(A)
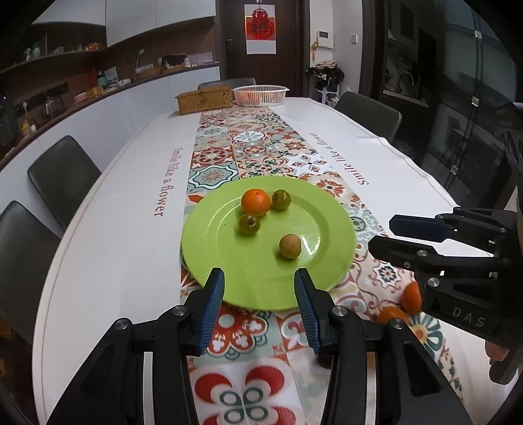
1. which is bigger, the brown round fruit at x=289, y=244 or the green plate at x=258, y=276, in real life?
The green plate
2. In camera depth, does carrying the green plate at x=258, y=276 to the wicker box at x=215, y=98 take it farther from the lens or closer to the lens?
Farther
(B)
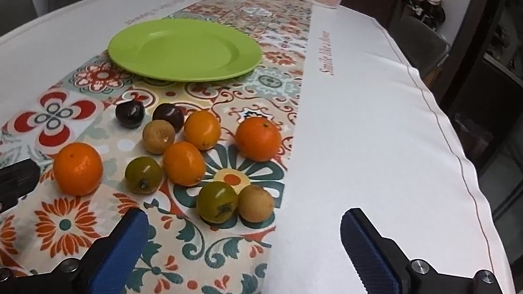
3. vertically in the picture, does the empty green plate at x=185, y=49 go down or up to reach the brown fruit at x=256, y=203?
Down
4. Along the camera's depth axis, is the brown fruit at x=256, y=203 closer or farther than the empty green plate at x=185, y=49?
Closer
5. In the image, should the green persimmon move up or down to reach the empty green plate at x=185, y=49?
Up
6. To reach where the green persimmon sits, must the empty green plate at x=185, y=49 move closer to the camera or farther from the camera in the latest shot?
Closer
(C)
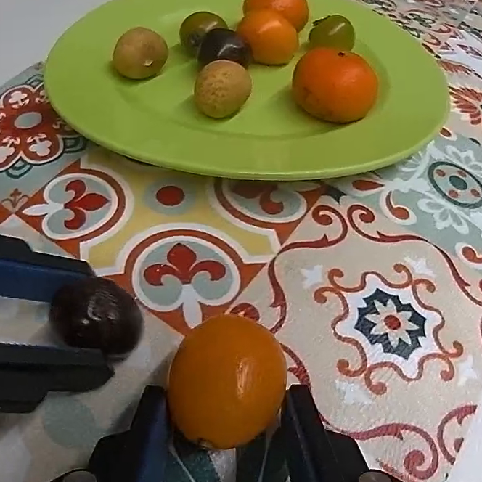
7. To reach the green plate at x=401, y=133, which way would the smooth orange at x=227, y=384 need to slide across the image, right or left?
Right
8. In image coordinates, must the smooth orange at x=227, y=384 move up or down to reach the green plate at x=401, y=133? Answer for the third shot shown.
Up
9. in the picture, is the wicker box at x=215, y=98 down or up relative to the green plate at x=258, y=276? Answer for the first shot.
Up
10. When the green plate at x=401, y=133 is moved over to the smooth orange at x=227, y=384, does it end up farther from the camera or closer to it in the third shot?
Closer
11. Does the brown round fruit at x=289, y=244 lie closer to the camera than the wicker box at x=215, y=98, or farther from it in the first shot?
Closer
